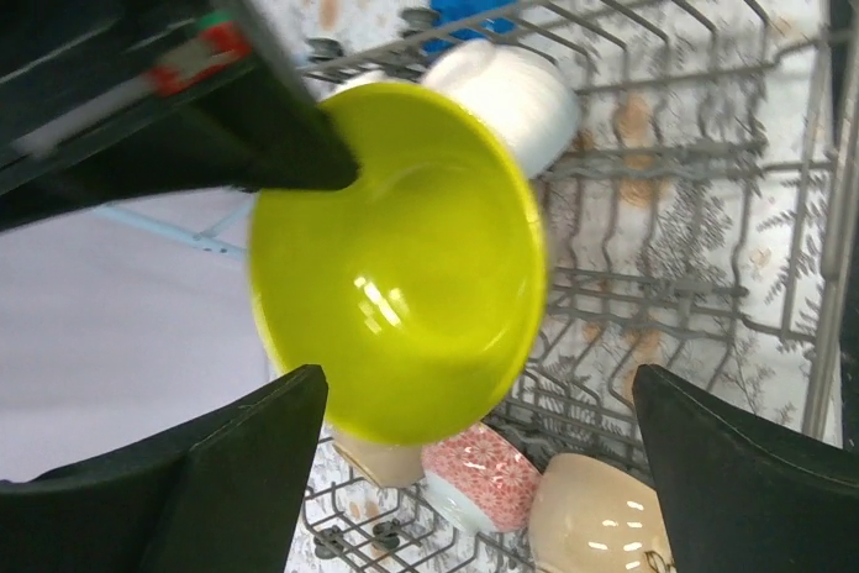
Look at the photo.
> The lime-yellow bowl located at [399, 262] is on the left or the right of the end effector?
left
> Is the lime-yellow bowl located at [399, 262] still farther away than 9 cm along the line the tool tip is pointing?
no
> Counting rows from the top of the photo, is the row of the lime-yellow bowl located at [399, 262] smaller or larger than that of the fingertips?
smaller
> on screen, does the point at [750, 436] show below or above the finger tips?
below
